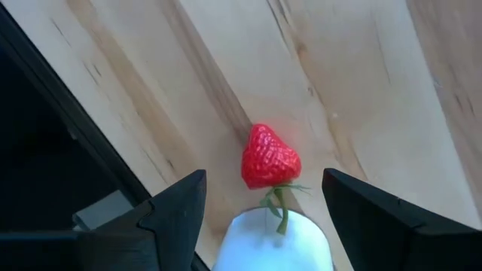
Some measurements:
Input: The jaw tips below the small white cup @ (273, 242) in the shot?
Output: no
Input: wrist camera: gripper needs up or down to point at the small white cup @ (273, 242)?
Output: down
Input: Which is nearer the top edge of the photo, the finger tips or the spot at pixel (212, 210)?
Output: the finger tips
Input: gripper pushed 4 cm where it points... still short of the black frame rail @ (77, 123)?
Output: yes
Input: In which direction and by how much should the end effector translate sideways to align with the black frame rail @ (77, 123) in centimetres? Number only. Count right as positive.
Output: -12.6
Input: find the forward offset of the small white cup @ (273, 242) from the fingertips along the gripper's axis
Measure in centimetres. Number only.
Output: 0.7
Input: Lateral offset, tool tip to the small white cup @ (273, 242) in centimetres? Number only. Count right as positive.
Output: 0.4
